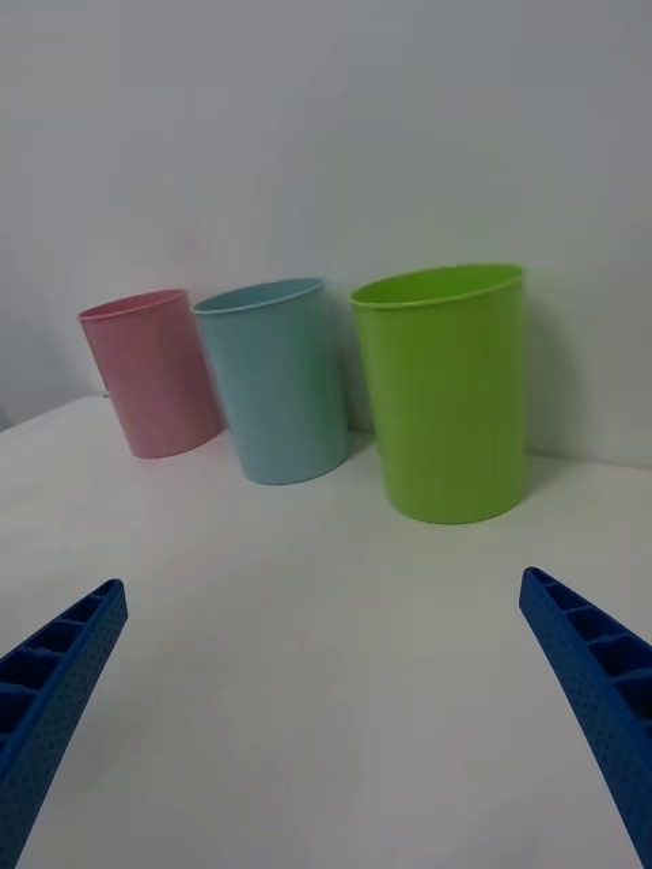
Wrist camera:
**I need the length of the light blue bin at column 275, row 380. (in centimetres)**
about 26.9 cm

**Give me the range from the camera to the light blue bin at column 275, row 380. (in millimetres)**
about 602 mm

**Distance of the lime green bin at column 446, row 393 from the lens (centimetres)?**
about 46.5 cm

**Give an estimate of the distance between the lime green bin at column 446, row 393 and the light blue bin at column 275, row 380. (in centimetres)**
about 21.2 cm

